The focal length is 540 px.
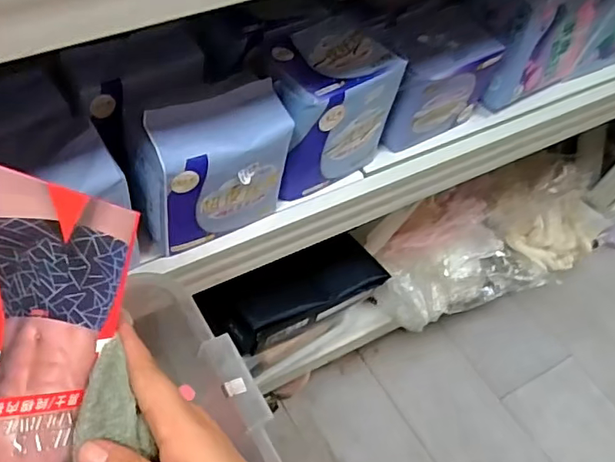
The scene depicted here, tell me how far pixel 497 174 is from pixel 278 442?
62.1 cm

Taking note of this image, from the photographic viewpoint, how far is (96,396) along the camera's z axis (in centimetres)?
26.6

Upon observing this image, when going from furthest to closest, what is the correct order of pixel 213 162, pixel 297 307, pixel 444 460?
pixel 444 460, pixel 297 307, pixel 213 162

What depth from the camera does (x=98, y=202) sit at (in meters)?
0.281

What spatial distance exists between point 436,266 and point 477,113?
1.110 ft

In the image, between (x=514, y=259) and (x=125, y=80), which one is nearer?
(x=125, y=80)

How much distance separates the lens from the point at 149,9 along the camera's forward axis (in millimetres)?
293

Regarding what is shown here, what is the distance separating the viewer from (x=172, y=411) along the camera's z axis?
0.263 meters

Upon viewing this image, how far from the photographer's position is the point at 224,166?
42.9 cm

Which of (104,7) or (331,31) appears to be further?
(331,31)

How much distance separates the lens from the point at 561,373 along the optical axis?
1.126 m

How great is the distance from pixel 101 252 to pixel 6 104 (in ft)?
0.652

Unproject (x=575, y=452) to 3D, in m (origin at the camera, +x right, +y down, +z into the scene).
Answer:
(0.502, 0.425, 1.076)

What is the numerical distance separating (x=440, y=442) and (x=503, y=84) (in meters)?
0.697

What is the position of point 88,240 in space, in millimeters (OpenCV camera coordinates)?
(-116, 5, 276)

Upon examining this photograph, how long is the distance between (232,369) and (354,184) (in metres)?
0.244

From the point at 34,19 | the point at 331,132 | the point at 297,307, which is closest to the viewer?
the point at 34,19

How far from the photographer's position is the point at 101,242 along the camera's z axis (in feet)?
0.925

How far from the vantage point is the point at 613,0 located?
0.642 meters

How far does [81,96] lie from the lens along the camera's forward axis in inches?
17.13

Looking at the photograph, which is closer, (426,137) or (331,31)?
(331,31)

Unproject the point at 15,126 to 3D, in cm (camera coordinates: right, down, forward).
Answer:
(-22.4, -8.0, 40.0)

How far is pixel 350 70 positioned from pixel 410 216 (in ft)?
1.636
